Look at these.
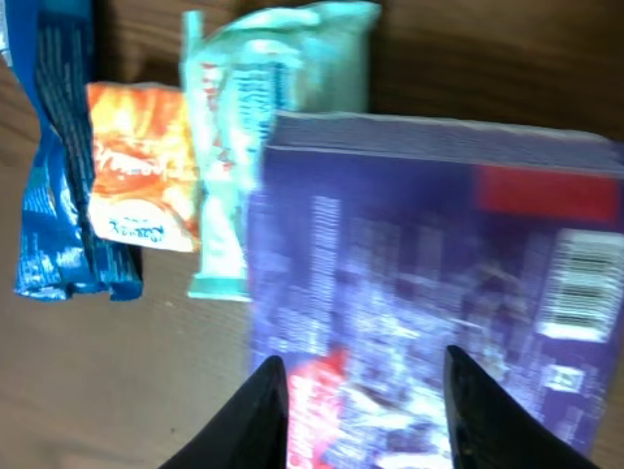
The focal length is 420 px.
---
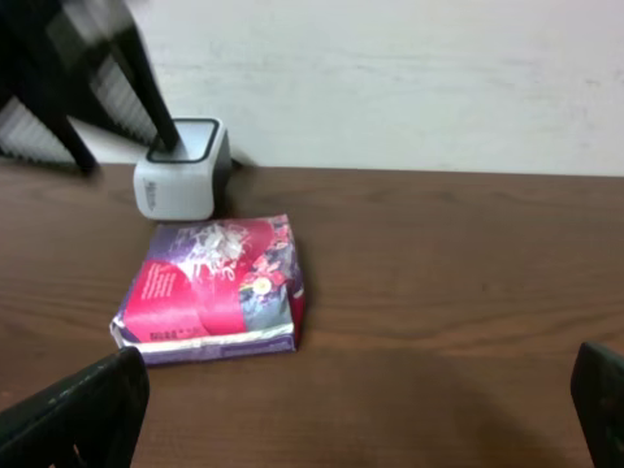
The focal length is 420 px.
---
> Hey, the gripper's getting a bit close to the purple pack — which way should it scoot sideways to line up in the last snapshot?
Left
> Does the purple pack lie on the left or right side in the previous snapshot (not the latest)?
Right
